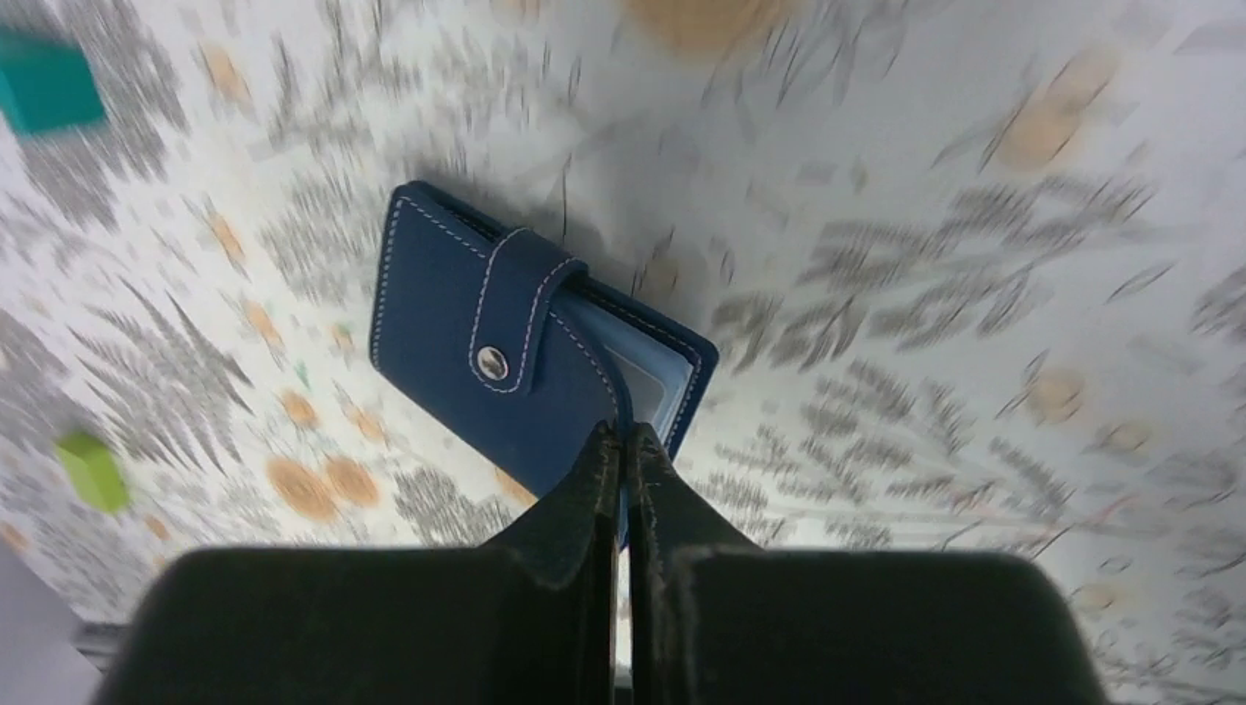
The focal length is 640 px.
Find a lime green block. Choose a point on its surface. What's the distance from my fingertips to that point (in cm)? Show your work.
Where the fingertips would meet: pixel (625, 438), depth ~ 14.9 cm
Lime green block: pixel (84, 454), depth ~ 35.8 cm
Forward = object depth - fingertip depth = 35.8 - 14.9 = 20.9 cm
Right of the fingertips ~ -30.9 cm
Down from the fingertips ~ 3.6 cm
Total distance = sqrt(forward**2 + right**2 + down**2) = sqrt(20.9**2 + (-30.9)**2 + 3.6**2) = 37.5 cm
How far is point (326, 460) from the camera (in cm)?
28.2
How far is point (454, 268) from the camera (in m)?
0.171
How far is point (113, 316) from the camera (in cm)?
28.8
